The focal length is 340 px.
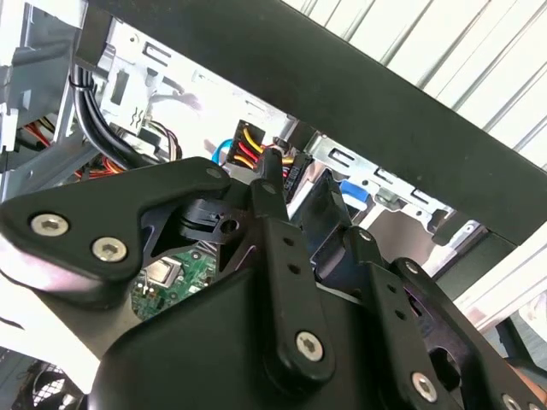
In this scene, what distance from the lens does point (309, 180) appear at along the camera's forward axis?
189mm

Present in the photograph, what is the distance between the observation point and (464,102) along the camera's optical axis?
30.9 cm

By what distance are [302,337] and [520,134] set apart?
35.8 centimetres

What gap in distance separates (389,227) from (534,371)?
1.880 feet

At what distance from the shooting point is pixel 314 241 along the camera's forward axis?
135mm

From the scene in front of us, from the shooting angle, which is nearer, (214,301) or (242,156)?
(214,301)

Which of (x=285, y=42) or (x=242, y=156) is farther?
(x=242, y=156)

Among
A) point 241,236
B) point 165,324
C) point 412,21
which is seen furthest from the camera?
point 412,21

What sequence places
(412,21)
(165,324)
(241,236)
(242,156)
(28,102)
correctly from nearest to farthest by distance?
(165,324) < (241,236) < (242,156) < (28,102) < (412,21)

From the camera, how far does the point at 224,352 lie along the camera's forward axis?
0.063 meters

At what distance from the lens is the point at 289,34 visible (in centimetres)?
12.9

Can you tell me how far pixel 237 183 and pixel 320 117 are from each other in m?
0.052

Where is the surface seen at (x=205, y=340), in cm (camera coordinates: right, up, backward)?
(-1.3, -2.6, -6.3)

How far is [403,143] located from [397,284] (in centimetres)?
7.4

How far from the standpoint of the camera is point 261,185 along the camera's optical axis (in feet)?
0.389

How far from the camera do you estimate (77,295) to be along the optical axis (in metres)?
0.064

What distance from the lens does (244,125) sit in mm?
174

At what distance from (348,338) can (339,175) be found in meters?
0.108

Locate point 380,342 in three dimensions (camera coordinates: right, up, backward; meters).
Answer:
(0.024, -0.032, -0.076)

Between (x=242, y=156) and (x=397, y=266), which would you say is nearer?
(x=397, y=266)

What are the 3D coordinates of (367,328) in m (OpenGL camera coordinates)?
(0.024, -0.031, -0.084)

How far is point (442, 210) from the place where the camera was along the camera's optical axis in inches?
6.83

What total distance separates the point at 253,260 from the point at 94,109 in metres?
0.157
